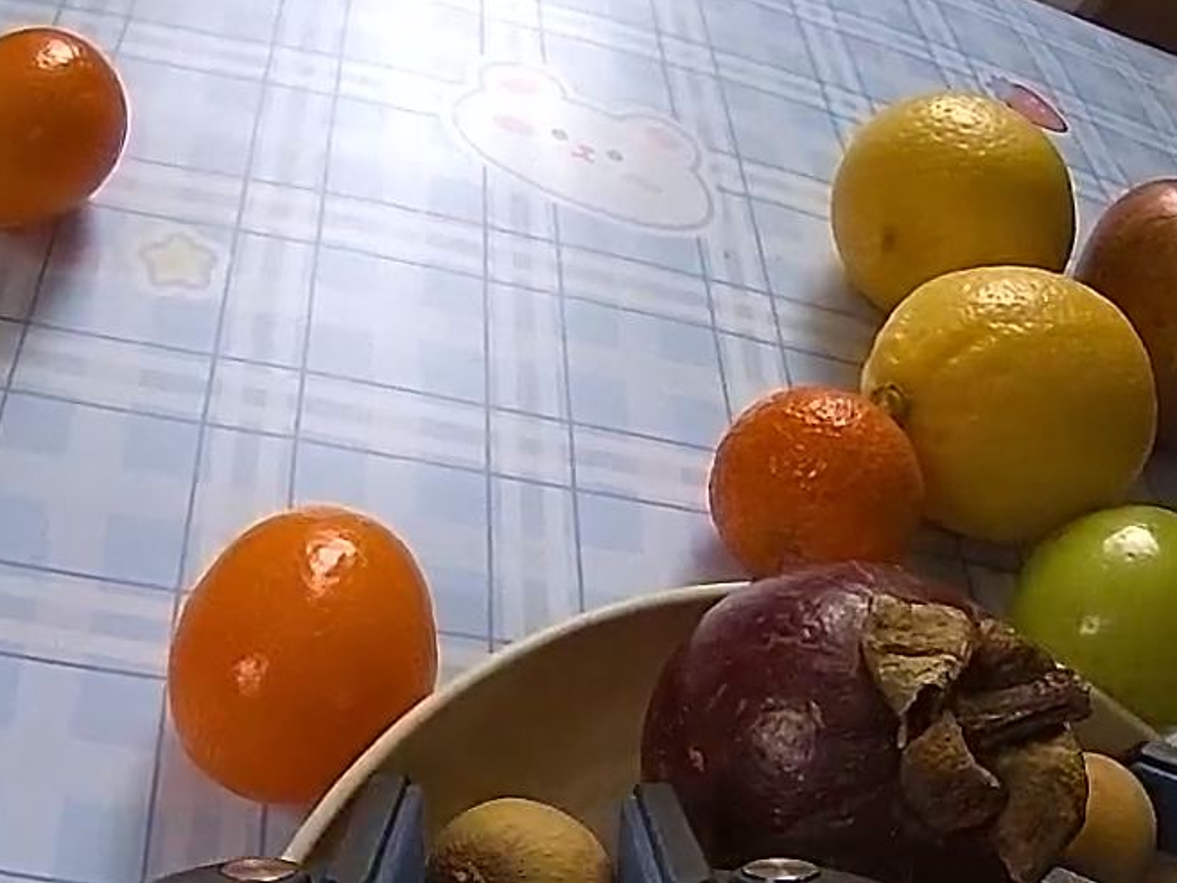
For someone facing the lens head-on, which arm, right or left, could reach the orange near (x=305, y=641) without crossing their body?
right

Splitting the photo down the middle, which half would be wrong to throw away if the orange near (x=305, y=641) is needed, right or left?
left

